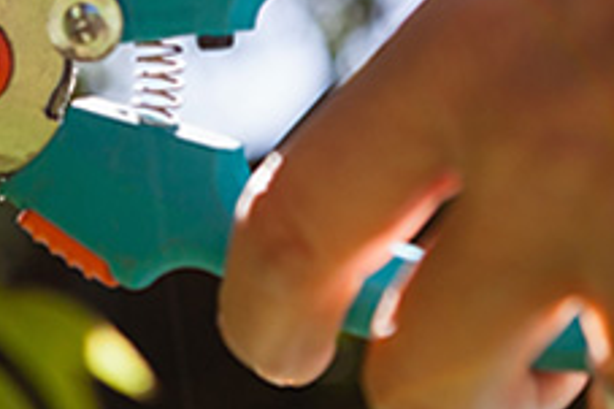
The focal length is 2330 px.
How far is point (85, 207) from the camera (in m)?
0.450
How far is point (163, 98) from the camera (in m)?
0.464
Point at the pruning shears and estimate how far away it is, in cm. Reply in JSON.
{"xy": [47, 20], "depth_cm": 46.3}
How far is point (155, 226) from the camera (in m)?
0.438
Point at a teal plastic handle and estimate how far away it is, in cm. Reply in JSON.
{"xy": [174, 204], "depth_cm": 43.9}
